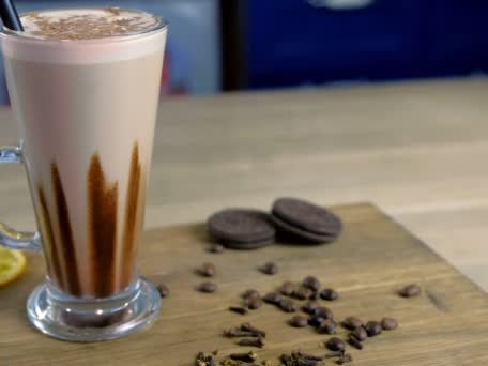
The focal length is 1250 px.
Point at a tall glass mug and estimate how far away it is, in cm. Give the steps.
Location: (81, 169)
Opposite edges: (81, 12), (81, 339)
Apparent size = 339 − 12 = 327 px
Physical size ≈ 15.6 cm
Depth = focal length × physical size / apparent size = 1250 × 15.6 / 327 = 59.6 cm
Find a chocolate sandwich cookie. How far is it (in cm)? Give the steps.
Location: (305, 220)
Opposite edges: (272, 209), (340, 232)
Apparent size = √((340 − 272)² + (232 − 209)²) = 72 px
Physical size ≈ 4.0 cm
Depth = focal length × physical size / apparent size = 1250 × 4.0 / 72 = 69.4 cm
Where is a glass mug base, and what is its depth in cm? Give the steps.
Location: (93, 313)
Opposite edges: (28, 316), (159, 309)
Apparent size = √((159 − 28)² + (316 − 309)²) = 131 px
Physical size ≈ 6.5 cm
Depth = focal length × physical size / apparent size = 1250 × 6.5 / 131 = 62.0 cm
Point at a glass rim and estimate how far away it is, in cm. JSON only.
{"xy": [103, 40], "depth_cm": 55.7}
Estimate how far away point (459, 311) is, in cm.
61.0
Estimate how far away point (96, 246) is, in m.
0.611
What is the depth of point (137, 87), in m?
0.579
